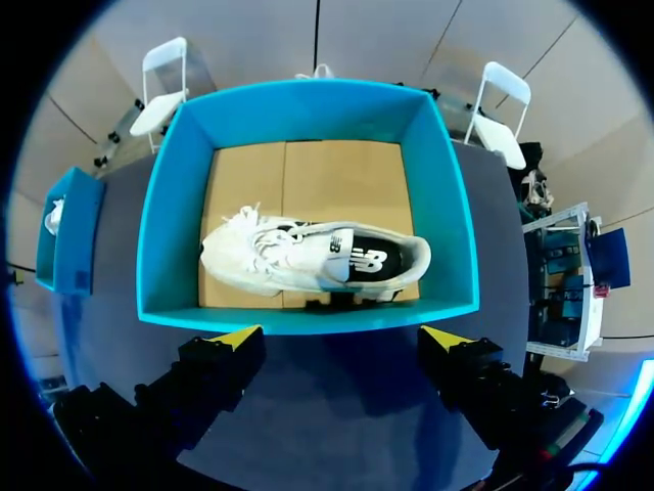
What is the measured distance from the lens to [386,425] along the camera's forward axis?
28.3 cm

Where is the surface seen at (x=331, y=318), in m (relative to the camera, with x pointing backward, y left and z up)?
(-0.201, 0.010, -0.065)

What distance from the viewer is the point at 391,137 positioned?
1.138 feet

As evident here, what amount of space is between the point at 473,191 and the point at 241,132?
18.06 inches

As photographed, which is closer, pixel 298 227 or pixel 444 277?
pixel 298 227

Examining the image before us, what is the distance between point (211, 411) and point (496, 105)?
93.74 inches

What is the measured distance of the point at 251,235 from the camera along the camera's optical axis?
0.743ft

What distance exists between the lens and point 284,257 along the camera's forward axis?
0.222 m

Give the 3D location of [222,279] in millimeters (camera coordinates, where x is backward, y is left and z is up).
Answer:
(-247, 154, -36)

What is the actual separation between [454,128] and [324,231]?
184.6 centimetres

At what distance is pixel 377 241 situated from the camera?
0.270 meters

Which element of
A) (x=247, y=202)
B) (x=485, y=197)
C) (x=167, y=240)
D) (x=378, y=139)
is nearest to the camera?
(x=167, y=240)

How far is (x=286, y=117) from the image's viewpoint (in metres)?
0.281

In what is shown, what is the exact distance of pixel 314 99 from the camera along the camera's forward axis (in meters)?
0.251

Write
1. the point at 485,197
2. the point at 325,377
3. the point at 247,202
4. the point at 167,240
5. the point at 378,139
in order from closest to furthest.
the point at 167,240 < the point at 325,377 < the point at 247,202 < the point at 378,139 < the point at 485,197

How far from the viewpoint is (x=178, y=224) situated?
23.9cm

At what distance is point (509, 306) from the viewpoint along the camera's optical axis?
34.4cm

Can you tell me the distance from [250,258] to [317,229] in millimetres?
82

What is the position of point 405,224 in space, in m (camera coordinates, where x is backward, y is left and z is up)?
(-0.340, -0.104, 0.044)

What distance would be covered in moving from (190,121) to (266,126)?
0.129 meters

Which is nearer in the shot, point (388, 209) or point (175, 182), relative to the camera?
point (175, 182)

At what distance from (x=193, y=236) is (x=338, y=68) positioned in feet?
4.921
